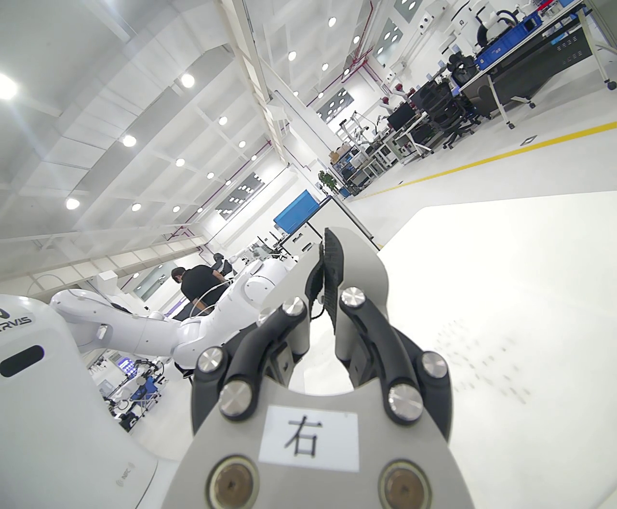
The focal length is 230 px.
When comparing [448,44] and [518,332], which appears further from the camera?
[448,44]

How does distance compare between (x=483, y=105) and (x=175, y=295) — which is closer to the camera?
(x=483, y=105)

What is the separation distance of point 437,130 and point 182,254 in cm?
695.2

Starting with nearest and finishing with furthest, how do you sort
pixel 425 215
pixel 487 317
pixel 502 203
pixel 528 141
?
pixel 487 317
pixel 502 203
pixel 425 215
pixel 528 141

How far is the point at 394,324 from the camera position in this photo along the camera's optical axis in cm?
44.0

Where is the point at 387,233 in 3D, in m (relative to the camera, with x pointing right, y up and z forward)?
(1.027, 0.094, 3.129)

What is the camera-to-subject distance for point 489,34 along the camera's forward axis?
285.0 centimetres

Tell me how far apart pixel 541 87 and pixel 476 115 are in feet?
3.64

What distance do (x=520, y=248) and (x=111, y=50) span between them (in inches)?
163.26

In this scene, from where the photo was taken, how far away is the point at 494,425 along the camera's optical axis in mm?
202

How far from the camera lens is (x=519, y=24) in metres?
1.87

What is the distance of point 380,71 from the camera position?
6.61 m

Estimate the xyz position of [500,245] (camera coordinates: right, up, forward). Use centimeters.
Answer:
(31.7, -0.9, 37.9)

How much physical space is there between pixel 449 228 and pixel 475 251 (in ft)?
0.47

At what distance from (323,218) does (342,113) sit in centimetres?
596.4

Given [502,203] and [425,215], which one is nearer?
[502,203]

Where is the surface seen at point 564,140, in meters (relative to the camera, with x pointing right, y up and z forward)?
(1.940, 0.762, 1.628)

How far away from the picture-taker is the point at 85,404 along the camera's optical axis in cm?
32.4

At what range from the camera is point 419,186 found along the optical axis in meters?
3.65

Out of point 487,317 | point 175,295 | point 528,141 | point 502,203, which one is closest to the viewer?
point 487,317

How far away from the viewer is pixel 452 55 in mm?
3494

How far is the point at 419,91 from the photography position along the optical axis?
13.445 feet

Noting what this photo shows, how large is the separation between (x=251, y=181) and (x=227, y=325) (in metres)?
6.66
